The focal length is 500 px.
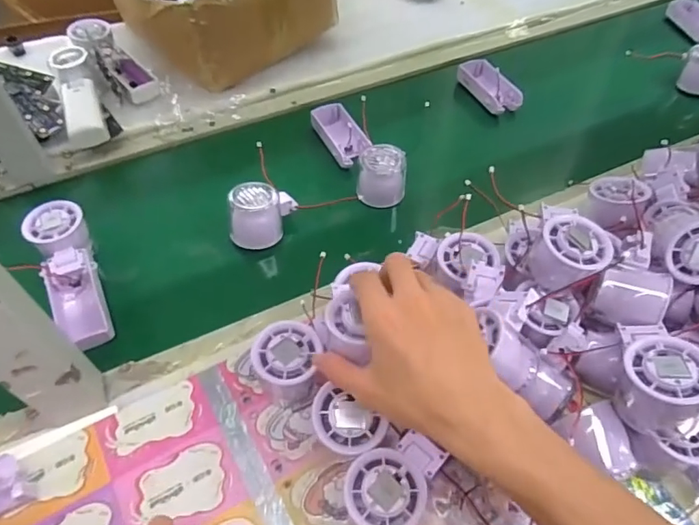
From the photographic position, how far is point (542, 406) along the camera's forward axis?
0.412 meters

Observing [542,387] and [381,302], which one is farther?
[542,387]

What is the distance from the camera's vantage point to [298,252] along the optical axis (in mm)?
602

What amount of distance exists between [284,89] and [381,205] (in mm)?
259

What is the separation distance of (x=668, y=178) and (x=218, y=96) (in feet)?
1.874

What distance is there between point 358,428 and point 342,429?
1.3 cm

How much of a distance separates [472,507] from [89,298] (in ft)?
1.292

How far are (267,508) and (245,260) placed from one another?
27.3 centimetres

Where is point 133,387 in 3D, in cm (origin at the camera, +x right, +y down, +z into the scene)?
(-19.5, 11.2, 45.4)

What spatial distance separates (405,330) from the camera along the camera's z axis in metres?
0.327

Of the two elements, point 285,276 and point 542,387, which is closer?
point 542,387

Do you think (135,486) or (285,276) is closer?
(135,486)

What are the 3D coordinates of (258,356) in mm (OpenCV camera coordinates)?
(-75, 78, 416)

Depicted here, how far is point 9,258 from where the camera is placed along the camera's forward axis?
0.643 m

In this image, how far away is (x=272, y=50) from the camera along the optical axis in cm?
73.2

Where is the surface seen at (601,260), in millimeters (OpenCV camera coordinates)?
(209, -2, 420)

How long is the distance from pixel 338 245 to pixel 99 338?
0.280m

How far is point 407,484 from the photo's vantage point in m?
0.363

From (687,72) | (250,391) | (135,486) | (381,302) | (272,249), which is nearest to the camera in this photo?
(381,302)

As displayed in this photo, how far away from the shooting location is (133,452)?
1.359 ft

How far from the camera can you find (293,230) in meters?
0.597

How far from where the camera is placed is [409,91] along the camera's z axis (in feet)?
2.535

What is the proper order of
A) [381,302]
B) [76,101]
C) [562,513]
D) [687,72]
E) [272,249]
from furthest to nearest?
[687,72] > [76,101] > [272,249] > [381,302] > [562,513]
